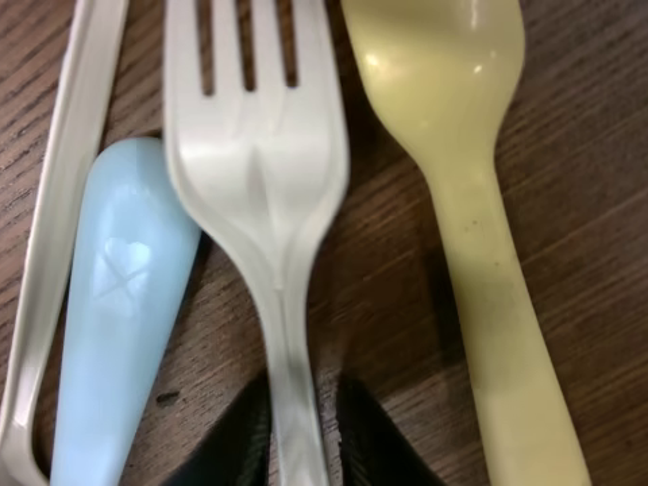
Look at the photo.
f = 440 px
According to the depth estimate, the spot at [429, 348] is 3.8 inches from the camera.
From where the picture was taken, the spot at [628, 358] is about 3.8 inches away.
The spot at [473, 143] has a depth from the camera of 3.1 inches.
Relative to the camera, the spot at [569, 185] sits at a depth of 3.4 inches.
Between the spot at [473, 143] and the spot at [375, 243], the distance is 1.0 inches.
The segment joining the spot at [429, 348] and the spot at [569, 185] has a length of 1.7 inches.
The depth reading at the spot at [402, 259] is 3.5 inches.
